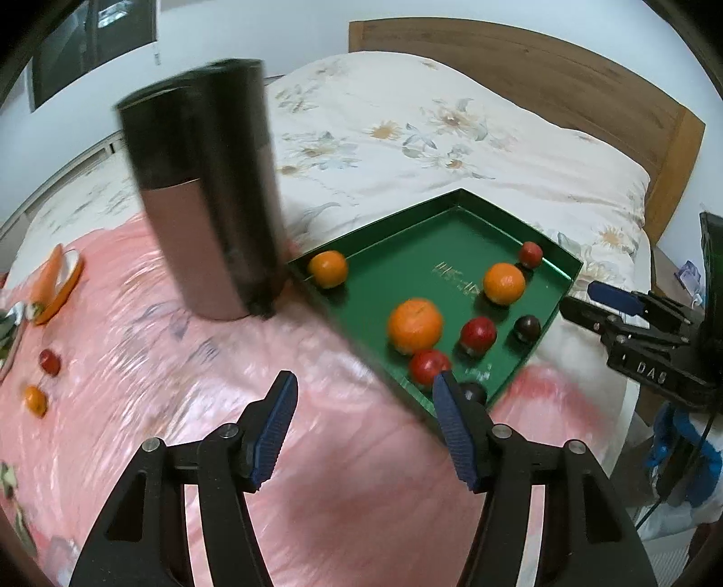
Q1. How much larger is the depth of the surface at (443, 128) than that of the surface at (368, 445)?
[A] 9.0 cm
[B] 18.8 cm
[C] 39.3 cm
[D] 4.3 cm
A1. [C]

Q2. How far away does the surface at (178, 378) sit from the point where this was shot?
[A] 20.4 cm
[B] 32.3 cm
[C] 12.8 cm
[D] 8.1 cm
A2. [A]

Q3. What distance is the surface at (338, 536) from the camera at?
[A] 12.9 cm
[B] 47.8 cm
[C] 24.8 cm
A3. [A]

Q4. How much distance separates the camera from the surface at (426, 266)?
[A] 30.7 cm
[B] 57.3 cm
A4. [A]

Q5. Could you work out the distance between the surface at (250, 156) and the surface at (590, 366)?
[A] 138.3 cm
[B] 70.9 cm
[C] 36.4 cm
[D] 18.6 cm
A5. [C]

